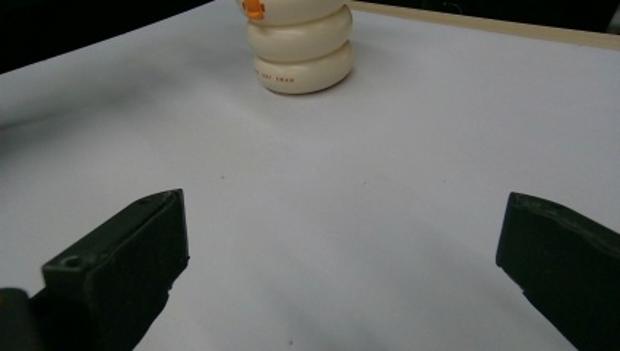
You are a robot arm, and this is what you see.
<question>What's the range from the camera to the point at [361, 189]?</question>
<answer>21.3 centimetres</answer>
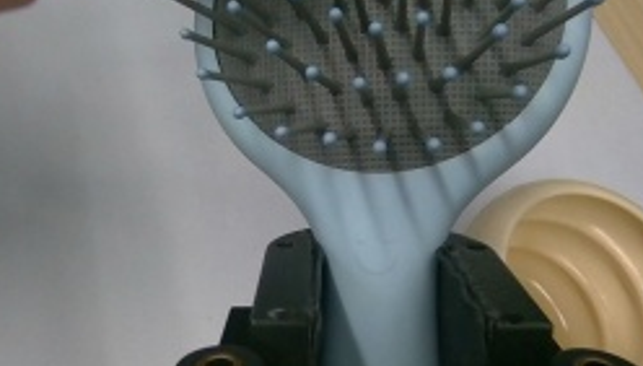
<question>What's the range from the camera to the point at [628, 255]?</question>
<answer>24.5 centimetres</answer>
